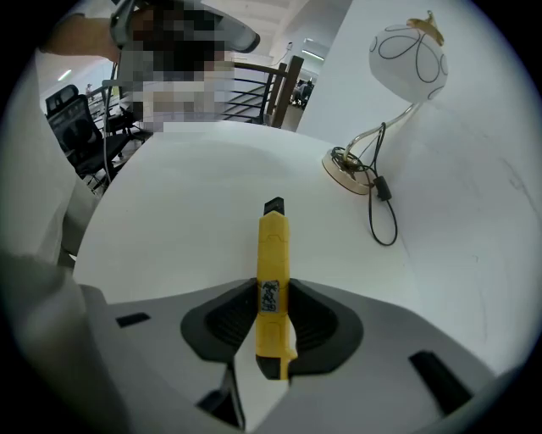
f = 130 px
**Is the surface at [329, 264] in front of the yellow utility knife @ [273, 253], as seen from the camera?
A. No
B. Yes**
A. No

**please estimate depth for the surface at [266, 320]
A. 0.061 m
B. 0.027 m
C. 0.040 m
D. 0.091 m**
D. 0.091 m

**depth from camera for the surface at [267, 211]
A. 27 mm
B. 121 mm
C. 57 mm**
B. 121 mm

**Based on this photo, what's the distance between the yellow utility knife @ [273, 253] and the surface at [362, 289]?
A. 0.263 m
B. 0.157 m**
B. 0.157 m

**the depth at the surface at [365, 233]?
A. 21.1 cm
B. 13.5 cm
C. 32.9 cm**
A. 21.1 cm

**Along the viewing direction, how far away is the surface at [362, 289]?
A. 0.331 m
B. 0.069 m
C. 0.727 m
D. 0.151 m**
D. 0.151 m

